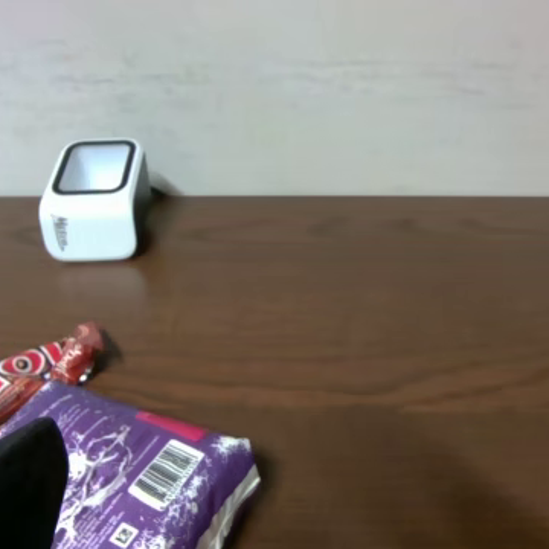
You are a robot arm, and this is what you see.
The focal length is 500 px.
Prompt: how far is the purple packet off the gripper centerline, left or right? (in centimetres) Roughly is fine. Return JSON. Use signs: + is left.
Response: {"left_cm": 6}

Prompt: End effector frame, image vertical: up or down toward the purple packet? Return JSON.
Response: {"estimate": "down"}

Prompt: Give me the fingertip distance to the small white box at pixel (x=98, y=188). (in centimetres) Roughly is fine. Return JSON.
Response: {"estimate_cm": 44}

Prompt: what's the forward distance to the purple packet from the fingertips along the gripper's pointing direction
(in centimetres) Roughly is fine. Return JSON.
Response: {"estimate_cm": 8}

